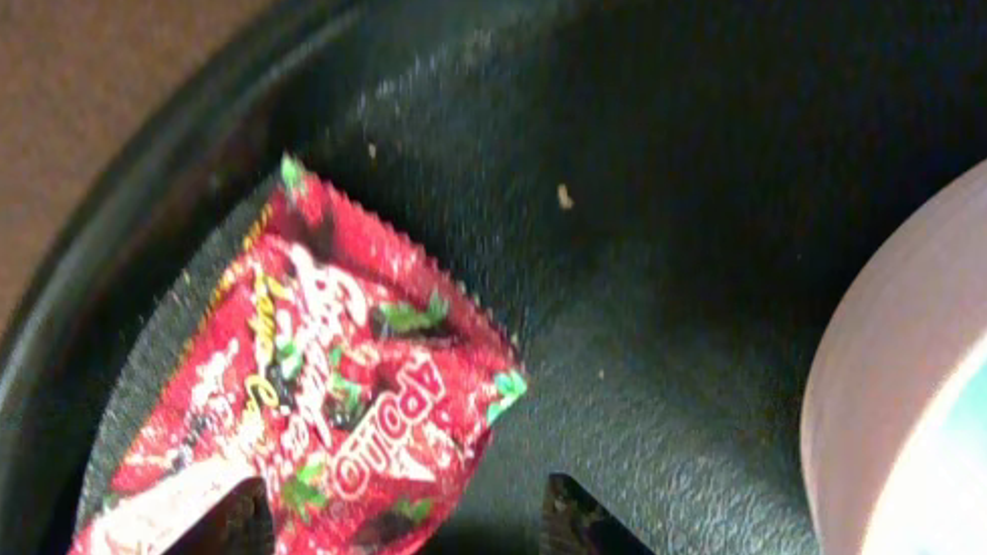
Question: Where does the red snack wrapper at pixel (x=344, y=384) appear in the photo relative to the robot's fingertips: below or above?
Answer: Above.

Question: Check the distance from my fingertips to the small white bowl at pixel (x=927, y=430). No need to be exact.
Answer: About 6 centimetres.

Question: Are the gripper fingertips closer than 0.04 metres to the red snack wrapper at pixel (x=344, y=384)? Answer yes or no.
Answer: yes

